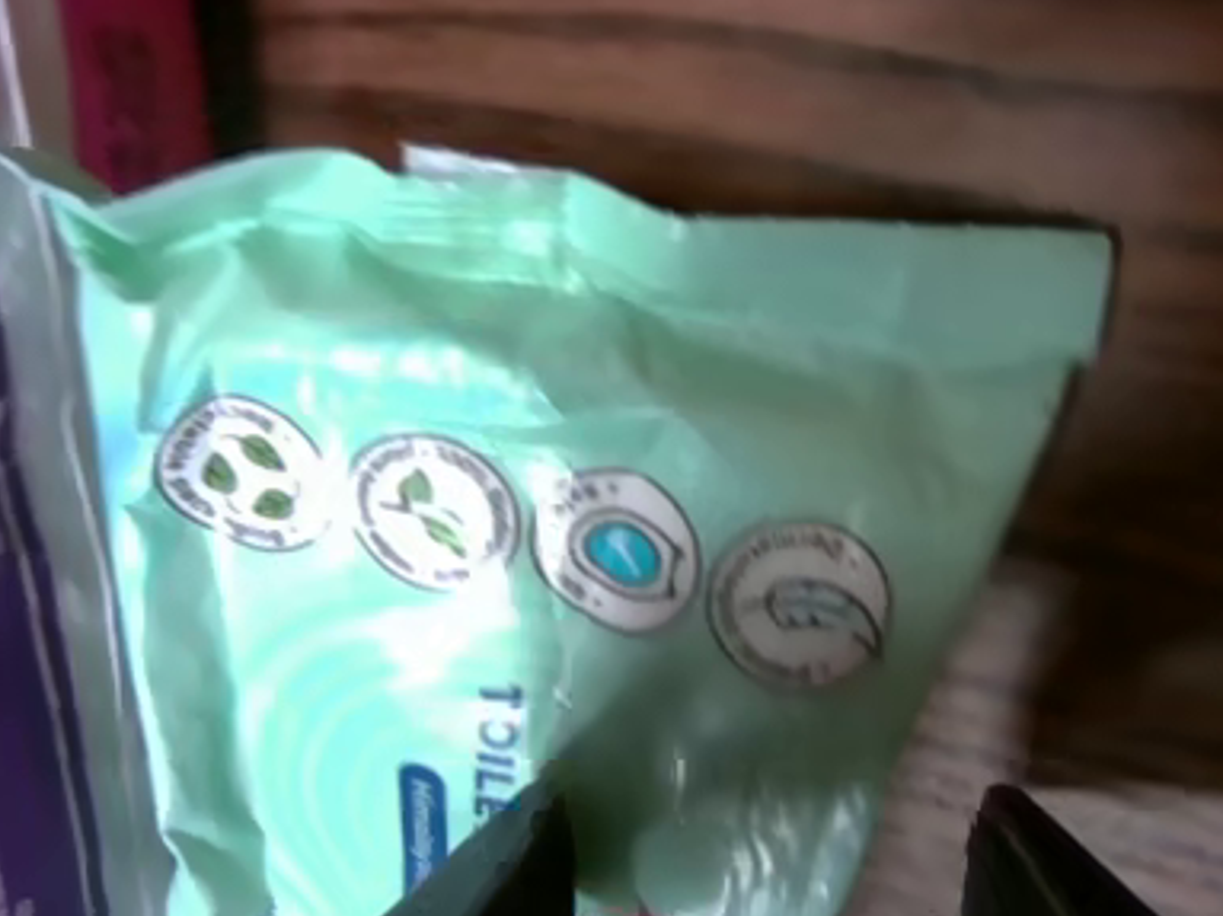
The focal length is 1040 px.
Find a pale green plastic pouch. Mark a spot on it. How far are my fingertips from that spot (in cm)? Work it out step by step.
Where the fingertips would meet: pixel (764, 841), depth ≈ 9.5 cm
Pale green plastic pouch: pixel (566, 454), depth ≈ 7.9 cm
Ahead = object depth - fingertip depth = 7.9 - 9.5 = -1.6 cm
Right of the fingertips ≈ -1.5 cm
Down from the fingertips ≈ -3.5 cm
Total distance = √(ahead² + right² + down²) = √((-1.6)² + (-1.5)² + (-3.5)²) = 4.1 cm
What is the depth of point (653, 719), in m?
0.088
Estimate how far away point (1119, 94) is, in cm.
7.8
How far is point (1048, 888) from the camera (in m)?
0.071
